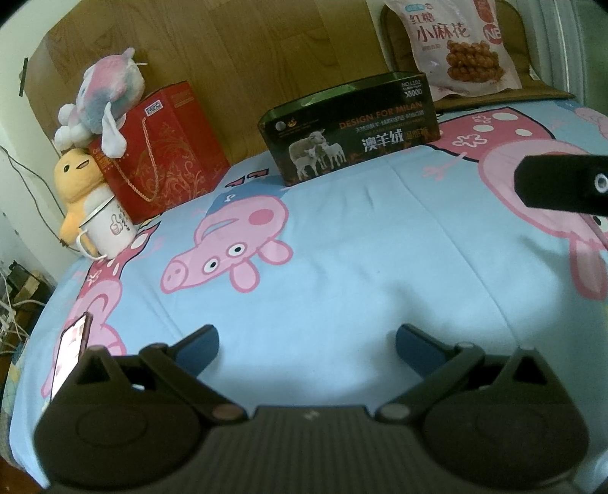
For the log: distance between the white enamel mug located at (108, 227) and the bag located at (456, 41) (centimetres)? 66.2 cm
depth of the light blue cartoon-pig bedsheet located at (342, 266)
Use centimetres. 20.3 cm
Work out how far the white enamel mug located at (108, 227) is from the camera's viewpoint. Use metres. 0.379 m
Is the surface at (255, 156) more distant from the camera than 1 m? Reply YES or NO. NO
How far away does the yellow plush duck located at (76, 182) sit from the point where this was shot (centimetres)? 36.8 cm
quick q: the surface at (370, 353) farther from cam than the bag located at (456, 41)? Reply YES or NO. NO
